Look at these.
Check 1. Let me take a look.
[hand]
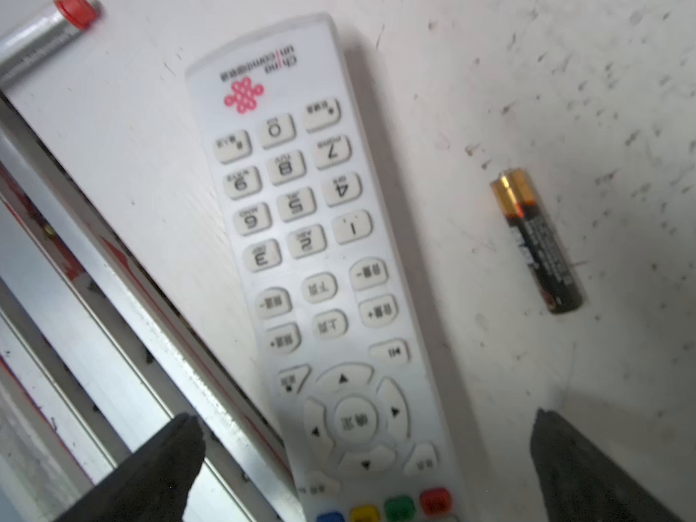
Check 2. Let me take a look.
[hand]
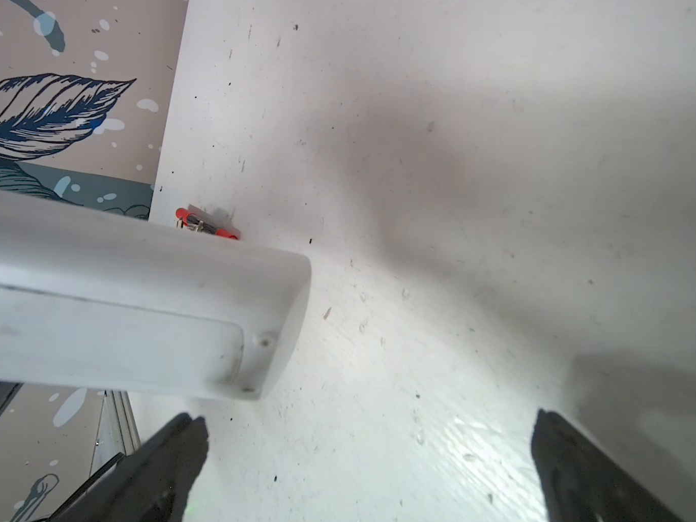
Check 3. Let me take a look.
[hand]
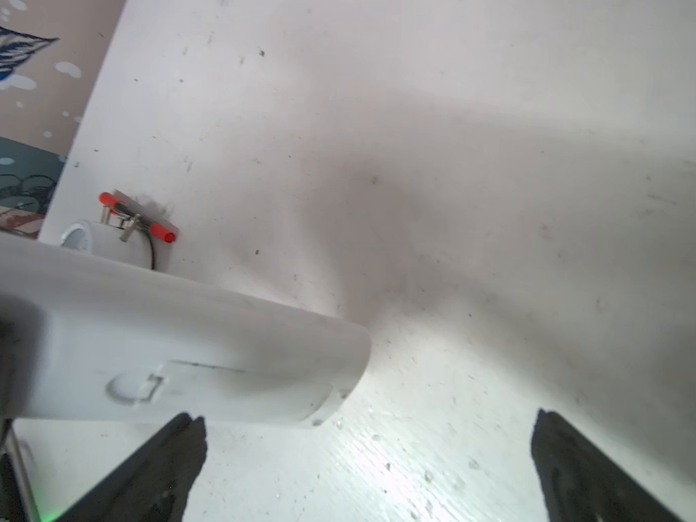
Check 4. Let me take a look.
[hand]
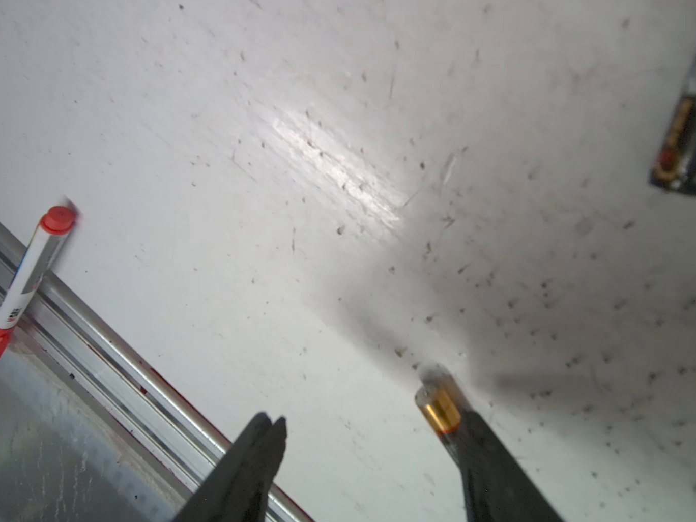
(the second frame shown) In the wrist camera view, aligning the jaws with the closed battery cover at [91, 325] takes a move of 6.3 cm left and 3.4 cm up.
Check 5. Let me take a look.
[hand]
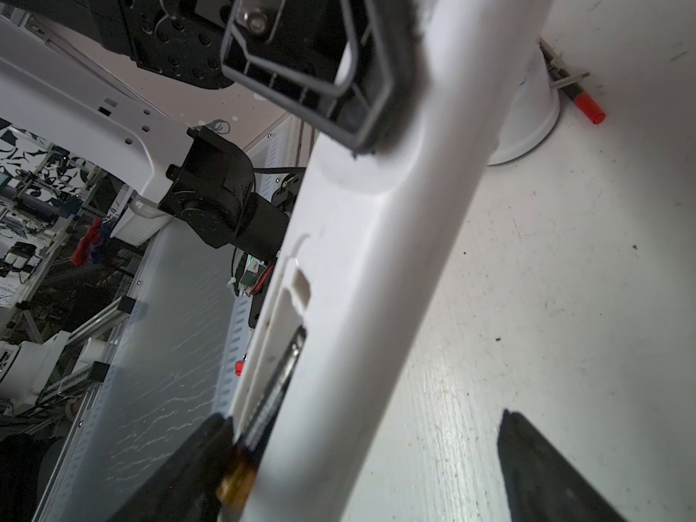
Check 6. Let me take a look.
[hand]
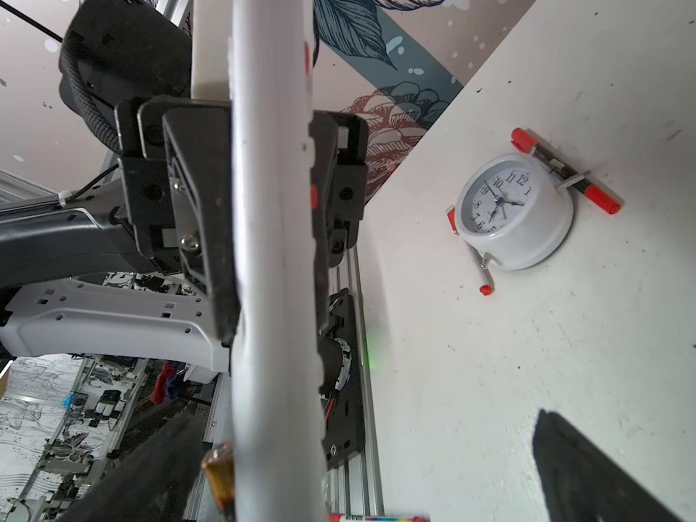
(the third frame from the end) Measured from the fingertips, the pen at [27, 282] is 18.3 cm away.
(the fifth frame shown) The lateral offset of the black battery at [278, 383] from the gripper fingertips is 2.0 cm left.
